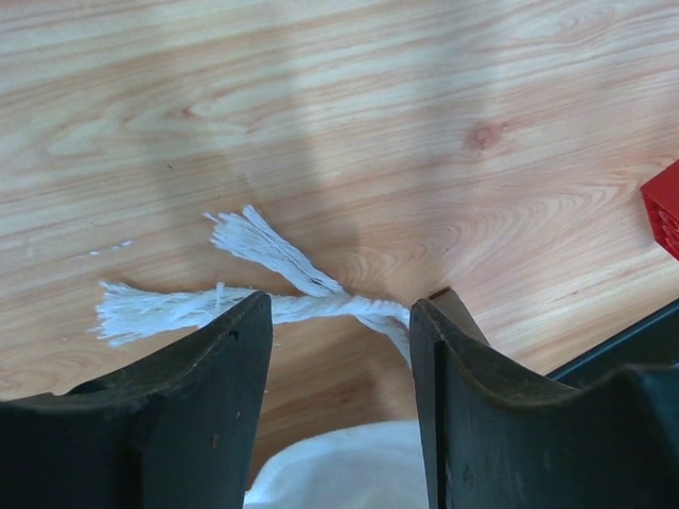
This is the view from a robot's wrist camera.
How far is the spot at column 241, row 333 away from the spot at column 612, row 347, in cm? Answer in JSON. Answer: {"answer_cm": 33.8}
distance camera the spot at column 578, row 241
Answer in cm. Answer in JSON. Answer: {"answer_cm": 23.2}
How far apart are the spot at column 578, row 241 and the spot at column 96, row 290 in real space, point to point, in cm? Answer in JSON. Answer: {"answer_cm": 22.1}
Which sits in front relative to the camera, the spot at column 251, row 267 or the spot at column 547, row 215? Answer in JSON. Answer: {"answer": "spot at column 251, row 267"}
does the spot at column 96, row 290 exceed 40 cm in distance from the camera
Answer in JSON. Answer: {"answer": false}
I wonder if the spot at column 241, row 333 is further away from the camera than the spot at column 612, row 347. Answer in JSON. Answer: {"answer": false}
